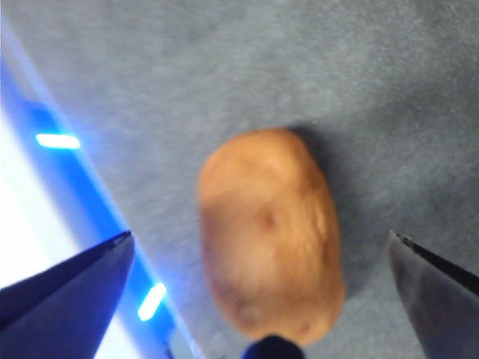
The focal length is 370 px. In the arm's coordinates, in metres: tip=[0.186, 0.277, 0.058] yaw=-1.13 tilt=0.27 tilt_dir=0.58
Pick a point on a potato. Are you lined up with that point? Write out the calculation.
Potato: pixel (271, 233)
Spot straight below the gripper: (269, 237)
Error right in the picture ~ 0.000 m
Error up in the picture ~ 0.001 m
Picture right, in the arm's axes = (cos(yaw), sin(yaw)) = (cos(-1.13), sin(-1.13)) = (0.427, -0.904)
Picture up, in the arm's axes = (-sin(yaw), cos(yaw)) = (0.904, 0.427)
Move = error right * picture right + error up * picture up = 0.000 * (0.427, -0.904) + 0.001 * (0.904, 0.427) = (0.001, 0.000) m
New position = tip + move = (0.186, 0.277) + (0.001, 0.000) = (0.187, 0.277) m
Distance to move = sqrt(0.001**2 + 0.000**2) = 0.001 m
Lined up (within 0.02 m)? 0.001 < 0.02, so yes
